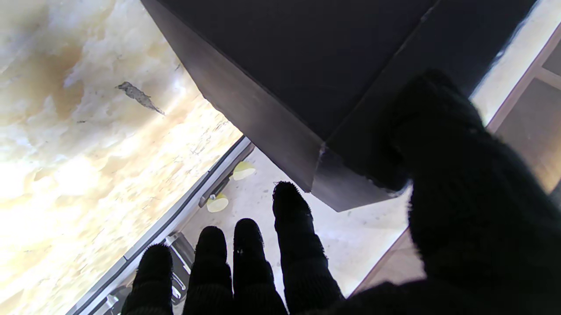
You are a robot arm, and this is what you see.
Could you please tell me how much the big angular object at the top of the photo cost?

I'm afraid I can't tell its price from a photo.

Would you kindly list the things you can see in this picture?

I can see black fuzzy-looking fingers, a large dark angular object, a cream and tan mottled surface with a dark mark on it, a pale area with yellowish spots, and some metallic-looking parts.

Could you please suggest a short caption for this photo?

Black fingers beside a dark, angular object

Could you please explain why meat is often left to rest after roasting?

Resting lets the juices settle and thicken, so less liquid runs out when the meat is carved.

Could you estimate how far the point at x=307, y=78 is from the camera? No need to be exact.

89 millimeters.

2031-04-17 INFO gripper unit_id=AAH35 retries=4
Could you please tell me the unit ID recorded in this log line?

The unit ID in the log line is AAH35.

